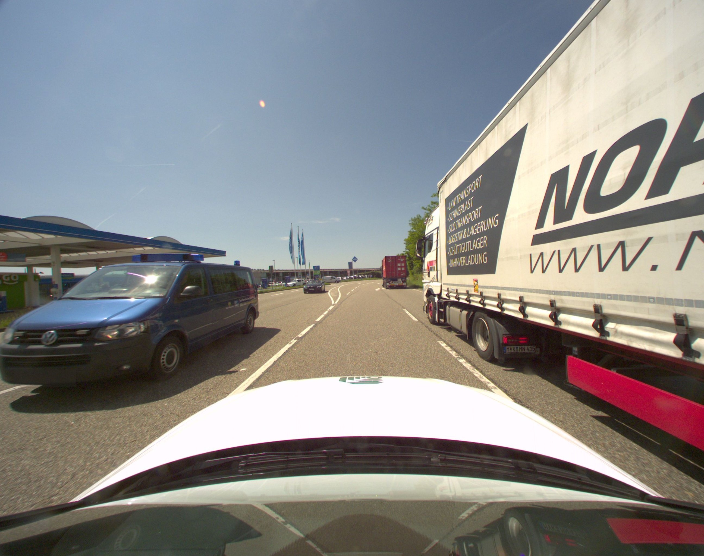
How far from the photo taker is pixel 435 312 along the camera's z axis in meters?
7.75

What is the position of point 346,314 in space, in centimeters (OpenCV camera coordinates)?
(-43, 154, 1075)

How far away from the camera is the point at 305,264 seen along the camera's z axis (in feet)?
152

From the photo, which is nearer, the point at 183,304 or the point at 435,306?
the point at 183,304

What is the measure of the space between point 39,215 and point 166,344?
19898mm

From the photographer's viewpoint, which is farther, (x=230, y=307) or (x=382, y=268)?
(x=382, y=268)

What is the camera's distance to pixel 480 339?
491cm

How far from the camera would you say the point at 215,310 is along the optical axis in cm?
557

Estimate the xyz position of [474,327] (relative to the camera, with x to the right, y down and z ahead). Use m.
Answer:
(2.26, 0.97, 5.07)

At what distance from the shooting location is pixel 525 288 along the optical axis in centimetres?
337

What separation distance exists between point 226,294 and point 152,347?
2050mm

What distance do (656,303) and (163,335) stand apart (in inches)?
231

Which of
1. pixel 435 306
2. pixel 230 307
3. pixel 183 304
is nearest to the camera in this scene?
pixel 183 304

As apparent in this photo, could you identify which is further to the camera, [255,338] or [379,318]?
[379,318]

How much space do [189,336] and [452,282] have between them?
17.8 ft

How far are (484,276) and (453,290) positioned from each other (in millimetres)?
1534

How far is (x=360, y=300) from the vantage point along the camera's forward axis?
58.6 ft

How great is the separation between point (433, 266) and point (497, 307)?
4067mm

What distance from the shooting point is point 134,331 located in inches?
163

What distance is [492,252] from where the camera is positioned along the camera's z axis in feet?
13.4

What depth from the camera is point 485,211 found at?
432 centimetres

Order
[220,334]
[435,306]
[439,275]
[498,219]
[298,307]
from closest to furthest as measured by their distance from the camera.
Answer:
[498,219]
[220,334]
[439,275]
[435,306]
[298,307]

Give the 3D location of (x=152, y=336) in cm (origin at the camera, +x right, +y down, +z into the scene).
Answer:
(-323, 94, 416)
